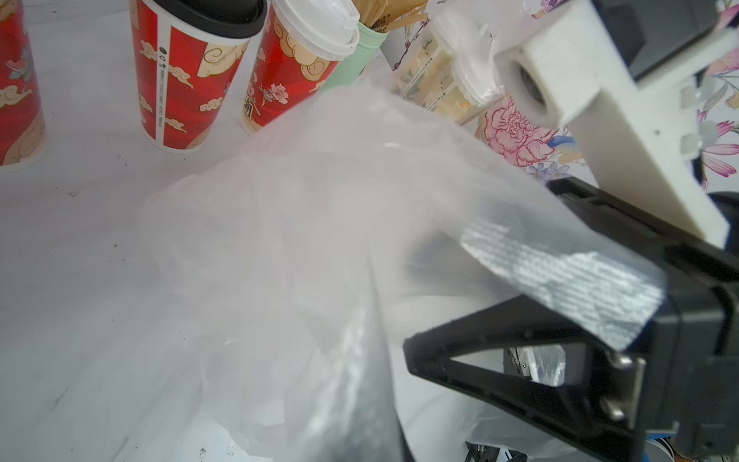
1. So how far away from us is the spot at pixel (x=387, y=442) in this picture? Round it. Reply in plain English.
6 centimeters, roughly.
2. Give me the range from the camera to the spot at pixel (x=554, y=36). Round it. Reply in plain English.
About 7 centimeters from the camera.
3. For this image, is the camera closer to the spot at pixel (x=214, y=135) or not, when compared with the spot at pixel (x=244, y=432)? Write 1 for yes and 0 for no.
0
4. depth of the spot at pixel (x=65, y=413) relative to the spot at pixel (x=495, y=403), how much more
Round it. Reply in plain English.
8 centimeters behind.
